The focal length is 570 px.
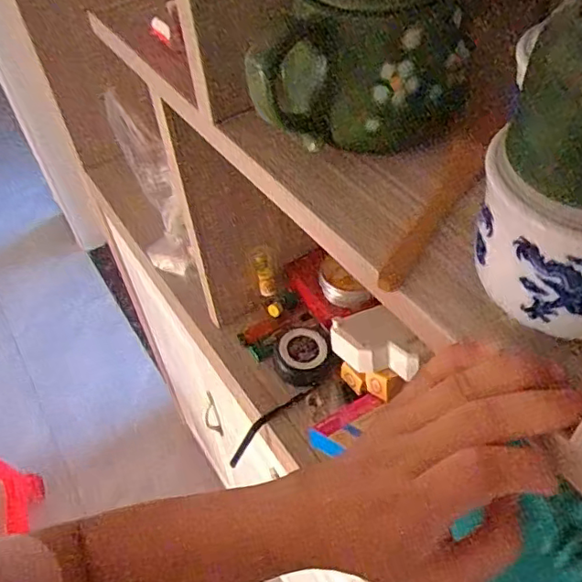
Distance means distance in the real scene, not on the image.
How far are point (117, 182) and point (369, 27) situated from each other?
2.361ft

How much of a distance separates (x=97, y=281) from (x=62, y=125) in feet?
3.836

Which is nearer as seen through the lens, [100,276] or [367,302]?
[367,302]

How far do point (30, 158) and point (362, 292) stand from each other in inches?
70.43

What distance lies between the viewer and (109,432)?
1831mm

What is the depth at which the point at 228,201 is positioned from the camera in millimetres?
572

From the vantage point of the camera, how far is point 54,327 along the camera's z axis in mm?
1902

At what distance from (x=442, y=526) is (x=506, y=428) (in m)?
0.051

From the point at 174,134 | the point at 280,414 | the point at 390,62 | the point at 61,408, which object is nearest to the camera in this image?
the point at 390,62

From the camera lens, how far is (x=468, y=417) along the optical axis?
0.728 feet

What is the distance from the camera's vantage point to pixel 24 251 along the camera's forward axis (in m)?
1.945

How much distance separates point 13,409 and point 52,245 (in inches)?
22.68

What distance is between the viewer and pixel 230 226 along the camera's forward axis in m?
0.600

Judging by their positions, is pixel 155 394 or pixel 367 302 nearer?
pixel 367 302

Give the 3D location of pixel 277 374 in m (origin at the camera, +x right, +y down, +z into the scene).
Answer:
(-0.015, 0.092, 0.622)

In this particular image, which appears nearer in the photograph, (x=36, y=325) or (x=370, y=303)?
(x=370, y=303)

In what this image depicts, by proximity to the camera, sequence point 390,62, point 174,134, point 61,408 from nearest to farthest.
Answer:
point 390,62 < point 174,134 < point 61,408

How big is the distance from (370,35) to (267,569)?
288 millimetres

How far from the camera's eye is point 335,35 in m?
0.304

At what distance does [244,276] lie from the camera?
0.648 m

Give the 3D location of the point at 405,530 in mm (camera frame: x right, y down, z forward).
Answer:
(48, 101, 239)

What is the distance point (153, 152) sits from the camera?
2.409ft

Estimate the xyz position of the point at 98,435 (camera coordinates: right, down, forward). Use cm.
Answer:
(-62.1, 46.5, 182.9)
